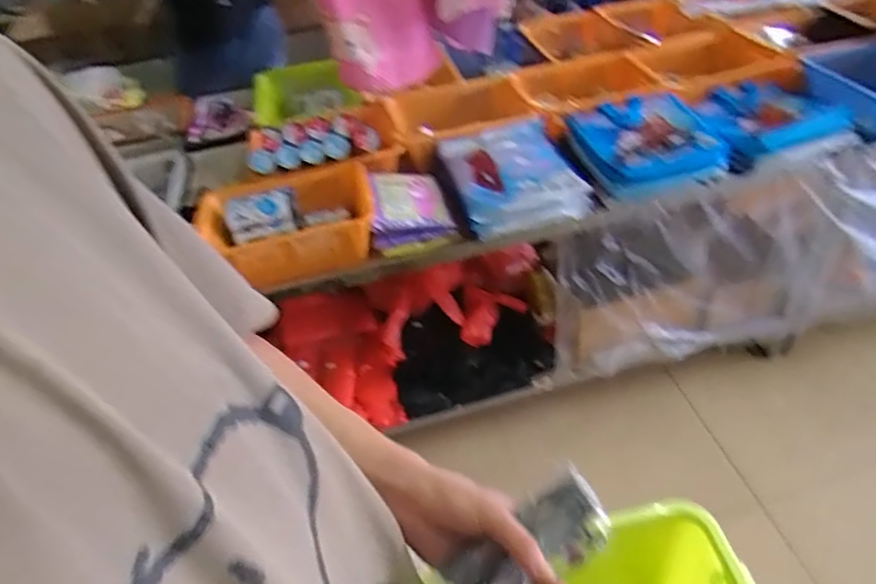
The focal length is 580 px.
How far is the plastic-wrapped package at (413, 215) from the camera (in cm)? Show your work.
Endpoints: (371, 224), (457, 225)
Real size: about 20.2 cm
Size in the image = sqrt((457 - 371)^2 + (225 - 224)^2) = 86 px
Depth = focal length * real size / size in the image = 580 * 20.2 / 86 = 136.2 cm
